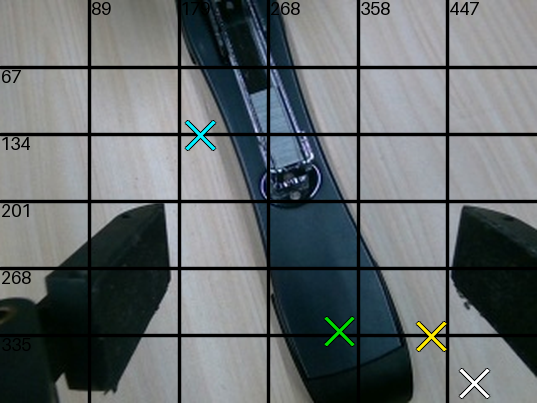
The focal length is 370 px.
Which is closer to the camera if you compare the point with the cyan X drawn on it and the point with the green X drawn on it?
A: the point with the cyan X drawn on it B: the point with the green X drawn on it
B
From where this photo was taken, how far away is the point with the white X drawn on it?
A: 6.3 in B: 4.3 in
A
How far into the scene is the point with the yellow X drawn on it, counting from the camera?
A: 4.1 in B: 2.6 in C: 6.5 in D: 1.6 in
C
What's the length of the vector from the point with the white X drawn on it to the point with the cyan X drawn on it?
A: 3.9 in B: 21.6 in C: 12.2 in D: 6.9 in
D
